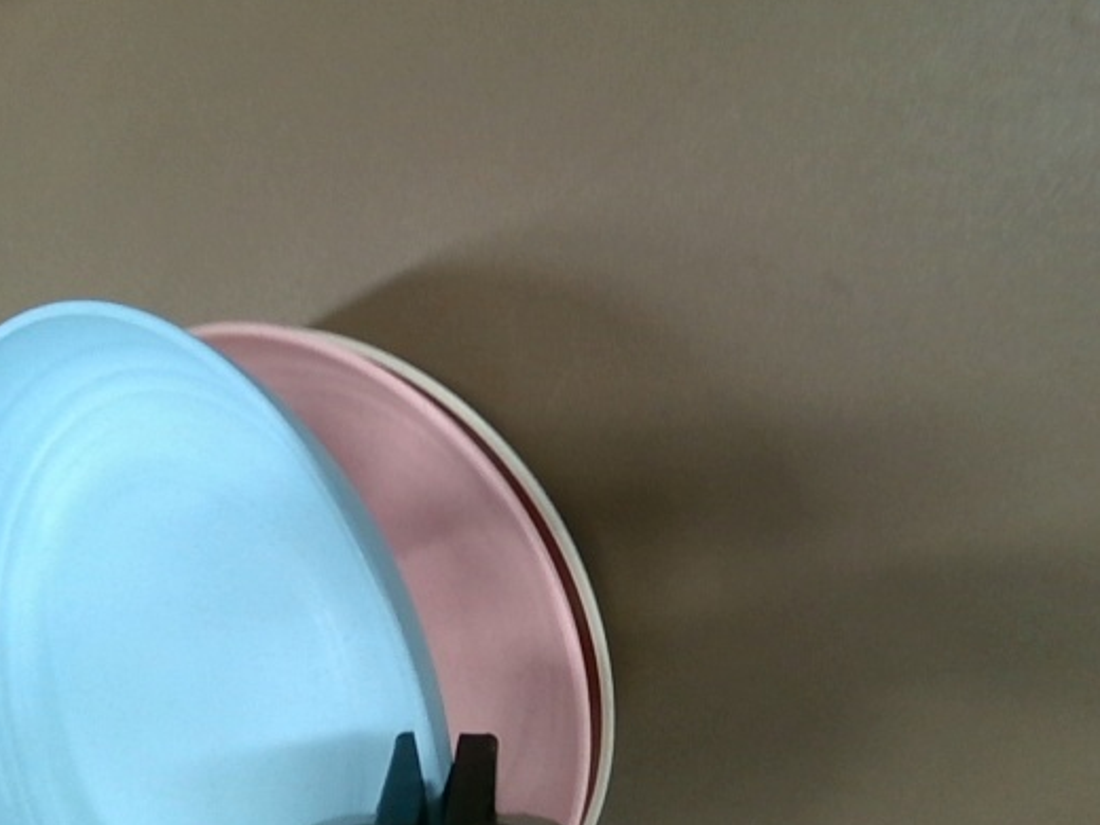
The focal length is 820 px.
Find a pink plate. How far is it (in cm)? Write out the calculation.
Pixel: (479, 540)
Endpoints: (317, 332), (606, 783)
Apparent size = sqrt((606 - 317)^2 + (783 - 332)^2) = 536 px
True size: about 13.6 cm
Distance from the camera = focal length * true size / apparent size = 820 * 13.6 / 536 = 20.8 cm
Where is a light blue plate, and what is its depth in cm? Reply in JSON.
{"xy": [159, 658], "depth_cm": 20.0}
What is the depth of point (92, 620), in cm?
20.7
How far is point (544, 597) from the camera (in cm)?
20.5
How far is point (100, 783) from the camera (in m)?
0.215
